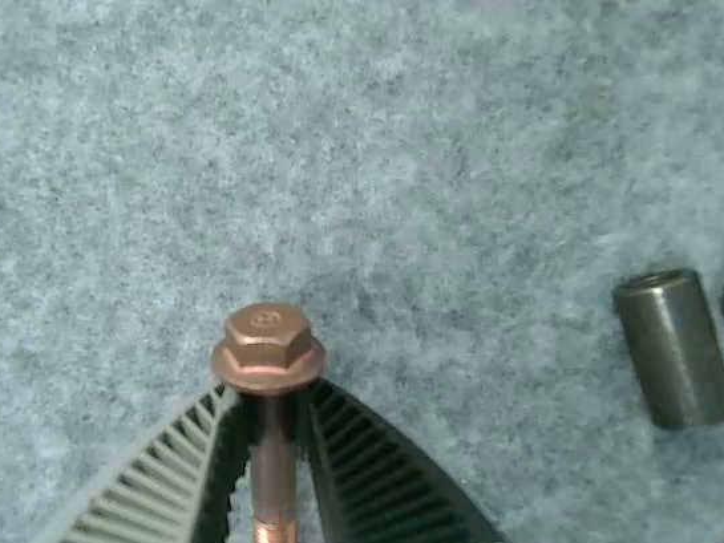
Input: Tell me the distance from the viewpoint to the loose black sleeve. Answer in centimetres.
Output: 13.6
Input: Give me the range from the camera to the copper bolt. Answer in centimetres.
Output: 11.2
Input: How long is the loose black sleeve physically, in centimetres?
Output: 3.6
